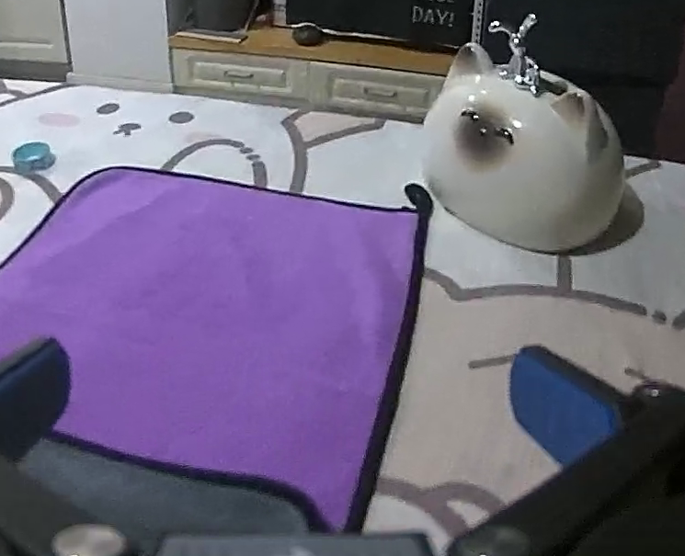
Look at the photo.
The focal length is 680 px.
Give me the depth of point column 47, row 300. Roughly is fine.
Its depth is about 43 centimeters.
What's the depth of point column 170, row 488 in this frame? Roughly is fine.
32 centimeters from the camera.
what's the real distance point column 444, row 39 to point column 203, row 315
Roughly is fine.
Estimated: 188 centimeters.
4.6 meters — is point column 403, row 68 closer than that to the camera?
yes
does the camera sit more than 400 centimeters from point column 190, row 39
no
